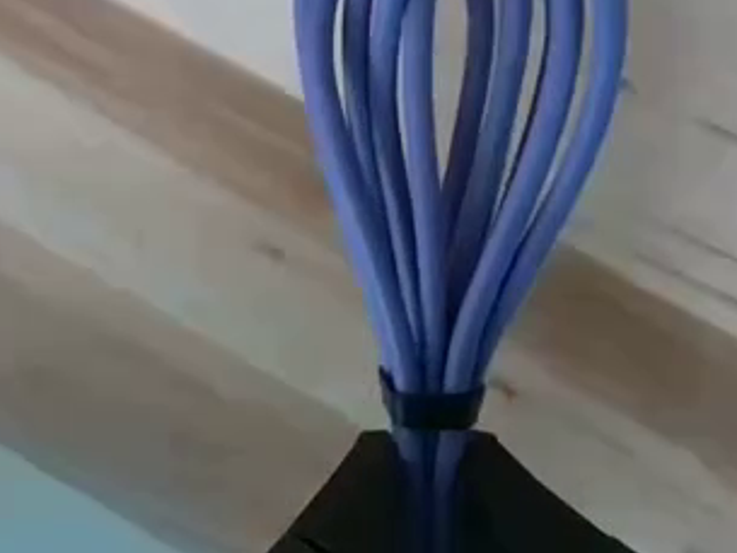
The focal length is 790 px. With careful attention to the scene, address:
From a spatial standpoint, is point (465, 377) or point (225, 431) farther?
point (225, 431)

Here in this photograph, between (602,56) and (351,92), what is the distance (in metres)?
0.029

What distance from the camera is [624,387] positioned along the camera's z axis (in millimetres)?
121

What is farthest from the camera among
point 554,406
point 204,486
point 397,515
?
point 204,486

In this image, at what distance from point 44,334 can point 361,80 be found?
0.283ft

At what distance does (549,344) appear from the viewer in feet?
0.403

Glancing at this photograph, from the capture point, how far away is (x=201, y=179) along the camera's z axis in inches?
5.17

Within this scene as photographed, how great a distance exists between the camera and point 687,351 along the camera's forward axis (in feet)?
0.386

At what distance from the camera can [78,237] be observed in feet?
0.458

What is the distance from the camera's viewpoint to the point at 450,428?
0.303 ft

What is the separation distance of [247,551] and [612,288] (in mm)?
83

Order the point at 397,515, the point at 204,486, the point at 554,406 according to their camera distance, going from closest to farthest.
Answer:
1. the point at 397,515
2. the point at 554,406
3. the point at 204,486

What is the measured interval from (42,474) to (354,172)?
4.04 inches

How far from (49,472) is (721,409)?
0.408ft

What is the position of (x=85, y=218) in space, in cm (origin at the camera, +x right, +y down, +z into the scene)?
(-5.0, -1.0, 13.8)

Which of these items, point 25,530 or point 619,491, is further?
point 25,530

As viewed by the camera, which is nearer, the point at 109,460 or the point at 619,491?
the point at 619,491

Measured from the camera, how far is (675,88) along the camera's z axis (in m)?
0.111

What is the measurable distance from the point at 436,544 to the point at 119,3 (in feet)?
0.317

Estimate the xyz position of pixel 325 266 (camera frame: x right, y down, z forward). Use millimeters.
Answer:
(-7, -1, 129)

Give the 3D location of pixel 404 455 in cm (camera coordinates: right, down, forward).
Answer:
(0.4, 2.2, 9.3)

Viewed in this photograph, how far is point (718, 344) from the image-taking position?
0.116 m

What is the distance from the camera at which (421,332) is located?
93 mm
